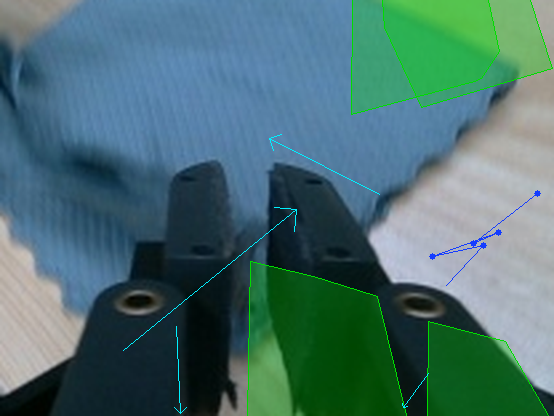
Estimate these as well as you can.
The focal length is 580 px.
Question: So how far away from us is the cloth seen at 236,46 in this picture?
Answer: Roughly 18.3 cm.

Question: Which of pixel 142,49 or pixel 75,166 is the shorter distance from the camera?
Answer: Pixel 75,166.

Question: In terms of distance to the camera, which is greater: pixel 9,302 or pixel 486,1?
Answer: Pixel 486,1.

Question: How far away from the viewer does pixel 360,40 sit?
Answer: Roughly 18.0 cm.

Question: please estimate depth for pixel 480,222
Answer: Roughly 14.6 cm.

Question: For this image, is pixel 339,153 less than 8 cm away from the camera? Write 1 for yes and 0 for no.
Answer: 0

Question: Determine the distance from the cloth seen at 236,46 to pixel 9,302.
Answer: Roughly 10.3 cm.

